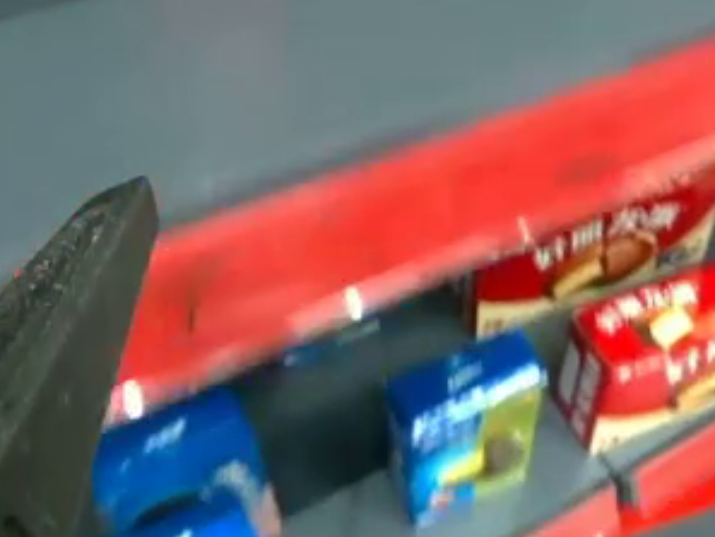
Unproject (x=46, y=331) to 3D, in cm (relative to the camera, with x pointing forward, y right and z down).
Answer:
(9.5, -3.6, 0.7)

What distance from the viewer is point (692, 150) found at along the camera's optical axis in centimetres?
26.3

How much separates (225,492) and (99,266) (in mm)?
375

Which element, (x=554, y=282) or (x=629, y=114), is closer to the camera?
(x=629, y=114)

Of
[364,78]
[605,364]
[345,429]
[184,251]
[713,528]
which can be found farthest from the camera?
[713,528]

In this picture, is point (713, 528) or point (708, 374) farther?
point (713, 528)

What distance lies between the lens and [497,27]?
258 mm

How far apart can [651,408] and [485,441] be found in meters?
0.145

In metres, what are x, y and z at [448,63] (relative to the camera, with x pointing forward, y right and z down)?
(0.246, 0.029, -0.063)

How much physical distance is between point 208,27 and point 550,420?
1.460 ft

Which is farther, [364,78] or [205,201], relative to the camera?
[364,78]

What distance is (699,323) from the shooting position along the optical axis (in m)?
0.541

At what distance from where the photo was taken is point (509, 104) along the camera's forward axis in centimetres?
23.1

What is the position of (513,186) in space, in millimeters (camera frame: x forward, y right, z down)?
(237, 47, -25)

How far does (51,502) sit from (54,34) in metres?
0.215

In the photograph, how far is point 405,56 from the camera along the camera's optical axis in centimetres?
24.9

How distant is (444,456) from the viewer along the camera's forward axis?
0.505 metres

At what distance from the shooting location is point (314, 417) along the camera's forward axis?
626 mm

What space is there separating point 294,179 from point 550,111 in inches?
3.18

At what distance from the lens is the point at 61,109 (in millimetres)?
239

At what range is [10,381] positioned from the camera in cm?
8.8

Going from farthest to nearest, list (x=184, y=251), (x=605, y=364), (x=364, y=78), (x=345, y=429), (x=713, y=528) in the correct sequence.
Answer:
(x=713, y=528) → (x=345, y=429) → (x=605, y=364) → (x=364, y=78) → (x=184, y=251)

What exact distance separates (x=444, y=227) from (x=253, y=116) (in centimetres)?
6.3
